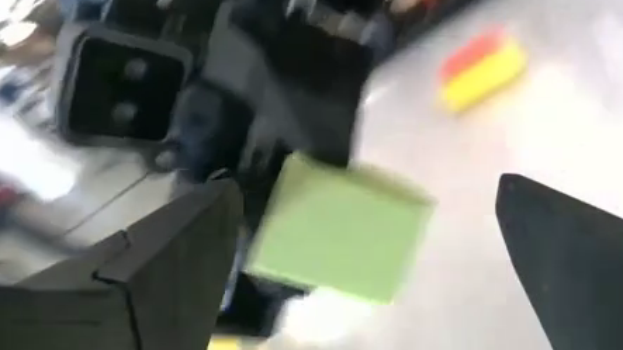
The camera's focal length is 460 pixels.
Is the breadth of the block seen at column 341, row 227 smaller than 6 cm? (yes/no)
yes
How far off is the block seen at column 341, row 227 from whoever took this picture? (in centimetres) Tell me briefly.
11.0 cm from the camera.
